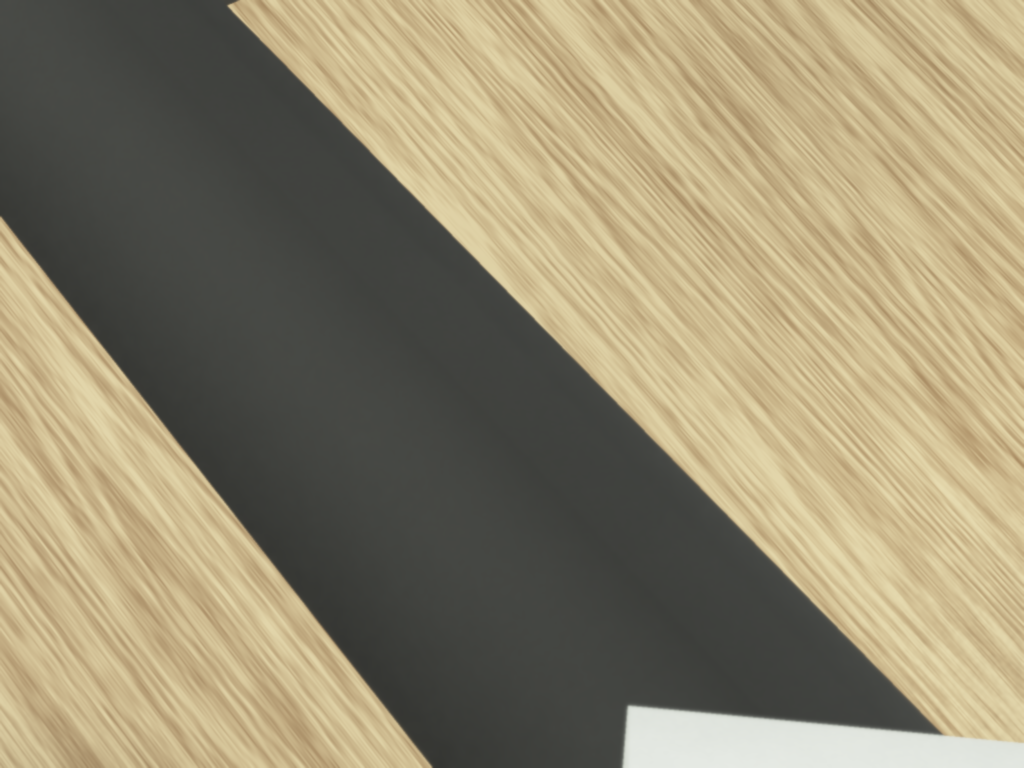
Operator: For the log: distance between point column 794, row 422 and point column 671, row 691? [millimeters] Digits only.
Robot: 392
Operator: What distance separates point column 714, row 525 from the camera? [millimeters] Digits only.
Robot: 293
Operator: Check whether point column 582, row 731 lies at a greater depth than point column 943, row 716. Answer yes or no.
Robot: no
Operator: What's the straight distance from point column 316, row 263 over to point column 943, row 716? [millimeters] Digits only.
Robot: 354
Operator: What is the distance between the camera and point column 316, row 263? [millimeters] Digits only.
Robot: 321
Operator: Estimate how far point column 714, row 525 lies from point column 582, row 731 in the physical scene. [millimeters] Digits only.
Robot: 36
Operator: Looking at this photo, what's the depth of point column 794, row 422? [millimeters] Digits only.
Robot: 656
